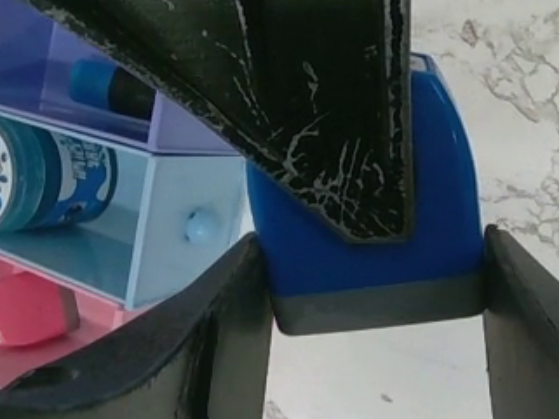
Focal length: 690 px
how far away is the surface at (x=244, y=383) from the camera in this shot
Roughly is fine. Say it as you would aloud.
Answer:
eleven centimetres
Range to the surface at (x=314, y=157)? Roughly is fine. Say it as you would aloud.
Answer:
twelve centimetres
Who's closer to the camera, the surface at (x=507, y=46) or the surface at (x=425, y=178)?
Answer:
the surface at (x=425, y=178)
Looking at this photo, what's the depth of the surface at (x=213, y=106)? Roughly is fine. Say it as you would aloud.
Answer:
eleven centimetres
